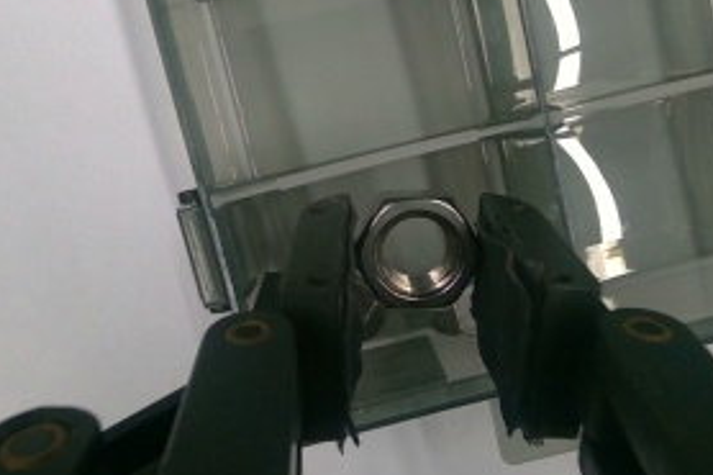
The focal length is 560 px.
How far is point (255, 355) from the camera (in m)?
0.064
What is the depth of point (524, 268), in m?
0.076
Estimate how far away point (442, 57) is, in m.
0.139
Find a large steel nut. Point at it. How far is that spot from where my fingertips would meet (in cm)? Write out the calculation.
Where the fingertips would meet: pixel (412, 237), depth ≈ 11.2 cm
Large steel nut: pixel (411, 286), depth ≈ 8.6 cm
Forward = object depth − fingertip depth = 8.6 − 11.2 = -2.6 cm
Right of the fingertips ≈ -0.2 cm
Down from the fingertips ≈ 0.6 cm
Straight-line distance = √(forward² + right² + down²) = √((-2.6)² + (-0.2)² + 0.6²) = 2.7 cm
